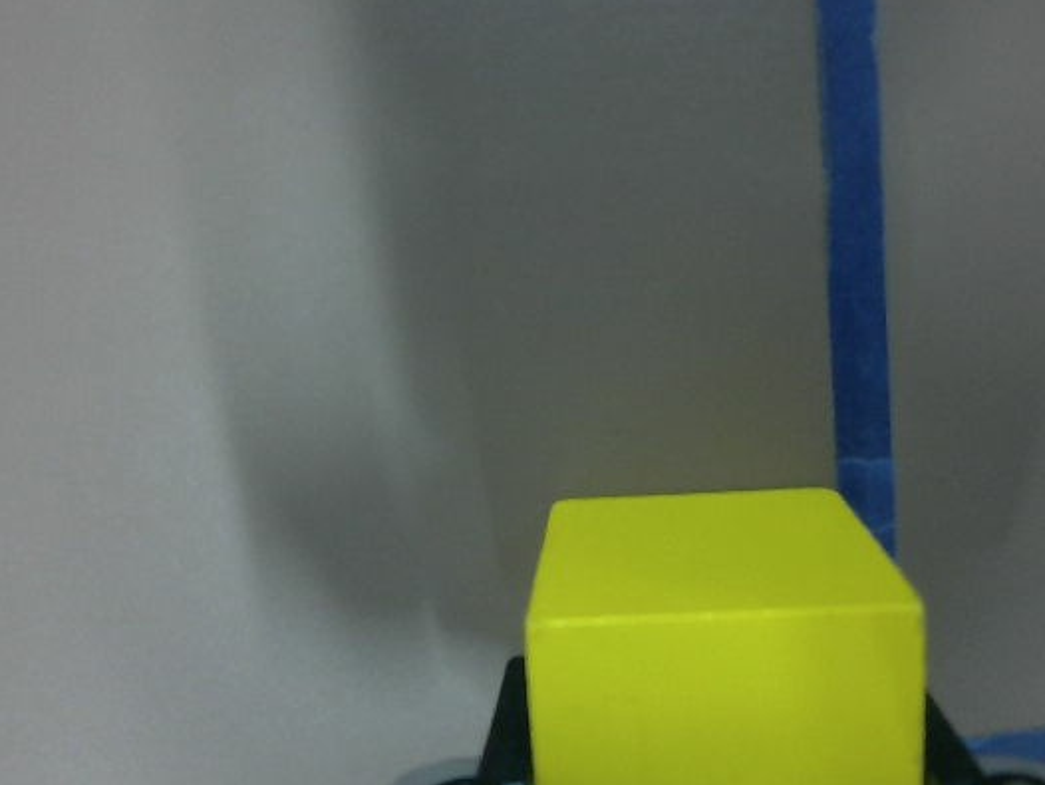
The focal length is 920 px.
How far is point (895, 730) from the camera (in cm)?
11.5
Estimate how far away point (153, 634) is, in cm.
16.3
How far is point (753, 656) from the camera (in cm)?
11.3
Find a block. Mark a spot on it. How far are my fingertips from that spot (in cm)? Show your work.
Where the fingertips would meet: pixel (708, 707), depth ≈ 16.0 cm
Block: pixel (726, 640), depth ≈ 11.2 cm
Ahead = object depth − fingertip depth = 11.2 − 16.0 = -4.8 cm
Right of the fingertips ≈ -0.2 cm
Down from the fingertips ≈ -2.5 cm
Distance = √(ahead² + right² + down²) = √((-4.8)² + (-0.2)² + (-2.5)²) = 5.4 cm
